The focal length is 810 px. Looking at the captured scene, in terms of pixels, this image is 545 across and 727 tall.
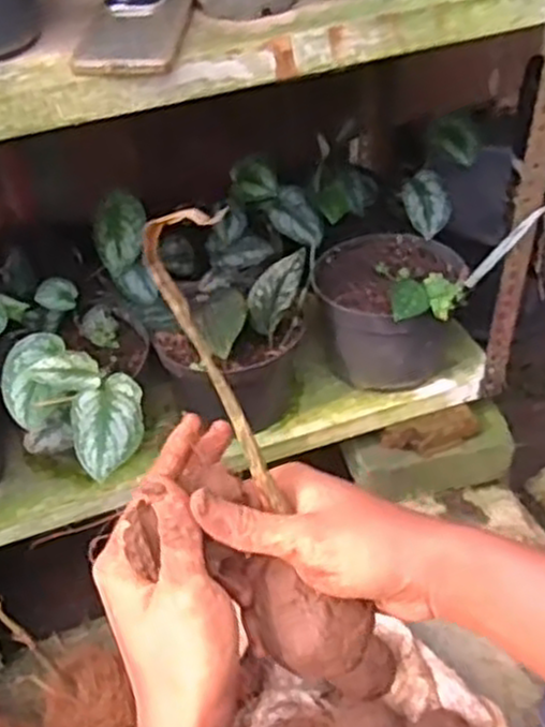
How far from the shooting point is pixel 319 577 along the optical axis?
387 millimetres

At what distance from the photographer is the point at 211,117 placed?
1.151 metres

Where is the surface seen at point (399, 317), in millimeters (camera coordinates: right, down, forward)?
(132, -43, 863)

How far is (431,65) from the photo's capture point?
136.0 cm

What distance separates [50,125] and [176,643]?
17.53 inches

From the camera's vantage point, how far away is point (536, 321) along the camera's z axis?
1.292 metres

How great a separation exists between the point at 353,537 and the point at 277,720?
0.535 metres

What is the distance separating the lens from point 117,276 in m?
0.946

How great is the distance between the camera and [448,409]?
1.031 m

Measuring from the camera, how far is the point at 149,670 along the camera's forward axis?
0.369 meters

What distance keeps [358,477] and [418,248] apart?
297 mm

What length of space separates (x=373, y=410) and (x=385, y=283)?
15.1cm

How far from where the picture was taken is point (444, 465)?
103.0cm

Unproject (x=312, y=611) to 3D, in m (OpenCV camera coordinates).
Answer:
(0.020, 0.127, 0.399)

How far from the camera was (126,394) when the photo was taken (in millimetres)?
740

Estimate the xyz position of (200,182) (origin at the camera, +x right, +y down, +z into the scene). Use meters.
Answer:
(-0.104, -0.248, 1.184)

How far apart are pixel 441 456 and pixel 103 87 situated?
1.991ft
